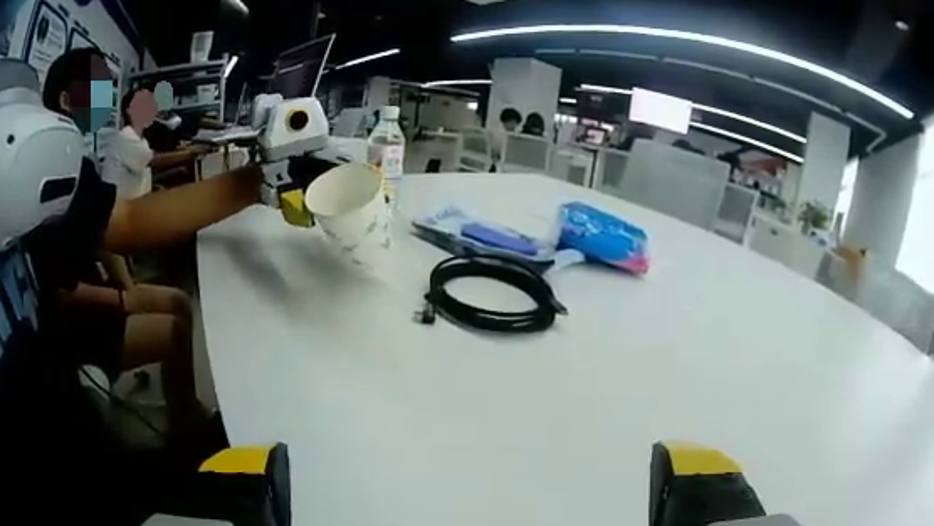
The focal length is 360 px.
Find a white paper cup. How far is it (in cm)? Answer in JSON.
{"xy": [346, 199], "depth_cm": 29.6}
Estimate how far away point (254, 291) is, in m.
0.296
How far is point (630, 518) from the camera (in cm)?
13.8
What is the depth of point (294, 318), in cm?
26.8
